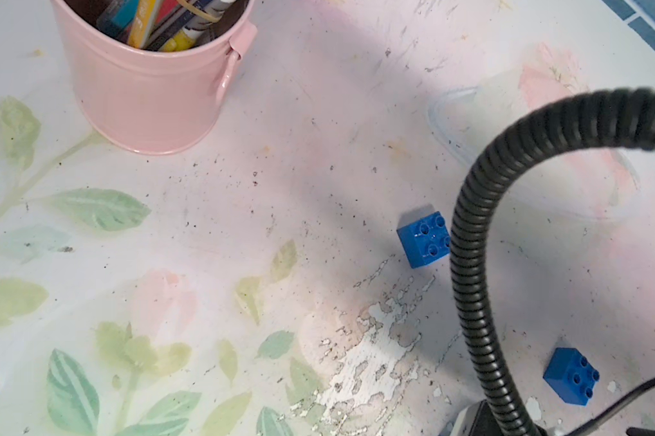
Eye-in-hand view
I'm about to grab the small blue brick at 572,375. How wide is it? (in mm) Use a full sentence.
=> Width-wise, the small blue brick at 572,375 comes in at 40 mm.
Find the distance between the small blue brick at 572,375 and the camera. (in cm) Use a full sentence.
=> The distance between the lens and the small blue brick at 572,375 is 35.6 cm.
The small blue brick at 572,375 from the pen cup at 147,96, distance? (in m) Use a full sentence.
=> The small blue brick at 572,375 and the pen cup at 147,96 sit about 0.369 m from each other.
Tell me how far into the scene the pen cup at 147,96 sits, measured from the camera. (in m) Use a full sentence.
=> The estimated depth of the pen cup at 147,96 from the camera is 0.219 m.
